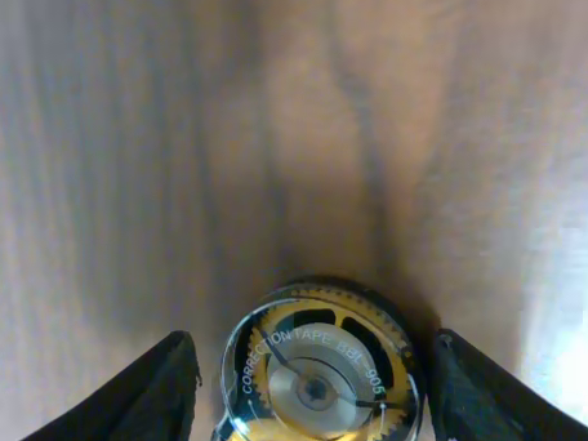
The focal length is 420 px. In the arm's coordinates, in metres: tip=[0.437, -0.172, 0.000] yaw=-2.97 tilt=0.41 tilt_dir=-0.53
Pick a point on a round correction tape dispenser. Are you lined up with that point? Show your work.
Round correction tape dispenser: pixel (321, 366)
Spot straight below the gripper: (309, 364)
Error right in the image ~ 0.005 m
Error up in the image ~ 0.003 m
Image right, in the arm's axes = (cos(yaw), sin(yaw)) = (cos(-2.97), sin(-2.97)) = (-0.985, -0.171)
Image up, in the arm's axes = (-sin(yaw), cos(yaw)) = (0.171, -0.985)
Move = error right * image right + error up * image up = 0.005 * (-0.985, -0.171) + 0.003 * (0.171, -0.985) = (-0.004, -0.004) m
New position = tip + move = (0.437, -0.172) + (-0.004, -0.004) = (0.433, -0.176) m
Distance to move = sqrt((-0.004)**2 + (-0.004)**2) = 0.006 m
Lined up (within 0.02 m)? 0.006 < 0.02, so yes
